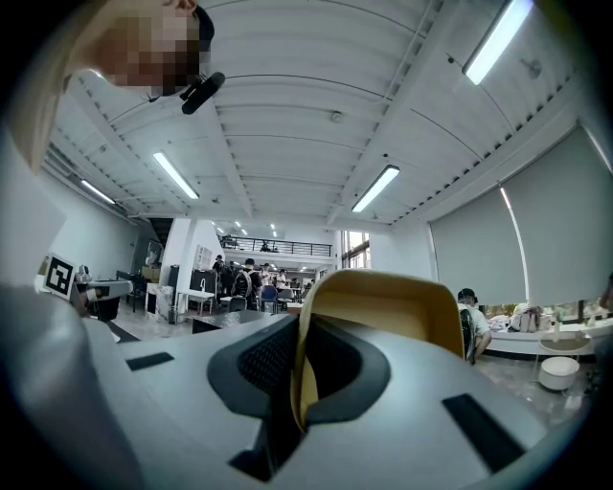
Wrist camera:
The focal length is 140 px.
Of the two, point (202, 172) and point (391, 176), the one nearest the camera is point (391, 176).
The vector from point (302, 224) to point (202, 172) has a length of 2.38 metres.
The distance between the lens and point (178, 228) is 3.42 metres.
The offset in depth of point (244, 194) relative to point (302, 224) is -0.88 metres.
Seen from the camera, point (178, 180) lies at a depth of 1.80 metres.
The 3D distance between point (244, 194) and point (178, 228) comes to 2.65 metres.
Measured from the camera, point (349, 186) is 2.28 metres away.
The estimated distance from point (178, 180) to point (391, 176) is 3.16 metres.
